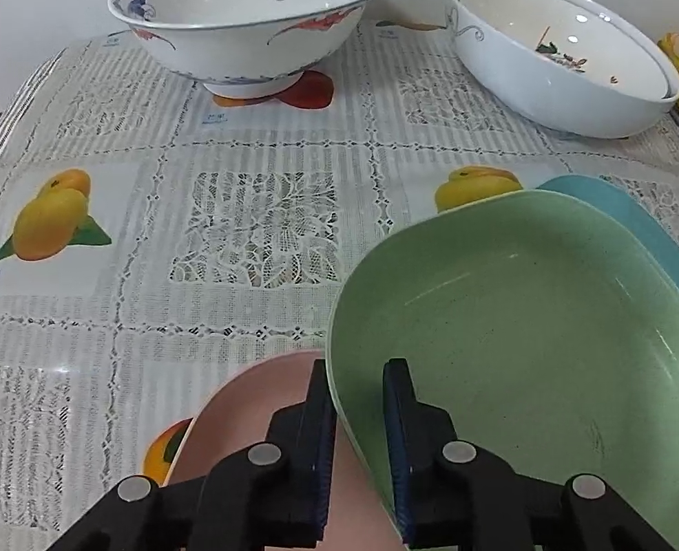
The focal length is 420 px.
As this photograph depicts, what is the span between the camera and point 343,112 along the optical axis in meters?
0.26

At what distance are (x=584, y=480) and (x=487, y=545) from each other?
0.03m

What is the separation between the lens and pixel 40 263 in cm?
18.9

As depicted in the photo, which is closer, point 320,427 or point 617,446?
point 320,427

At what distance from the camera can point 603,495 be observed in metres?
0.06

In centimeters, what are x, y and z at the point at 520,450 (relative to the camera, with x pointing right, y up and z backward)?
(6.1, -6.0, -12.7)

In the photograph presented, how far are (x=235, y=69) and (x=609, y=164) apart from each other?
0.829 feet

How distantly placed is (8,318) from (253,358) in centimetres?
13.8

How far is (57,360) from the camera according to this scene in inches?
6.49

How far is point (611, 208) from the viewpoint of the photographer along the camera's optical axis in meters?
0.20

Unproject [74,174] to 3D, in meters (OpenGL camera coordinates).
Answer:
(-0.166, 0.061, -0.221)

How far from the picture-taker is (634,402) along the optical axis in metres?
0.13

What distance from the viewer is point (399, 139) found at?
0.807 ft

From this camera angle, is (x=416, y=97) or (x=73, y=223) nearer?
(x=73, y=223)

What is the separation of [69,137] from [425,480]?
293 millimetres

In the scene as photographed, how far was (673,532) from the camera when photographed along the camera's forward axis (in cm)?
9.3

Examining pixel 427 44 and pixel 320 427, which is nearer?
pixel 320 427

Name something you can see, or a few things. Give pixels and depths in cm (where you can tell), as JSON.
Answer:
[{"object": "green plate", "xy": [538, 338], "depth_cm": 14.7}, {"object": "pink plate", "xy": [255, 406], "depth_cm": 14.4}, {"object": "blue-and-white crane bowl", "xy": [242, 1], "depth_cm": 27.9}, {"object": "lace-covered table", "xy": [255, 228]}]
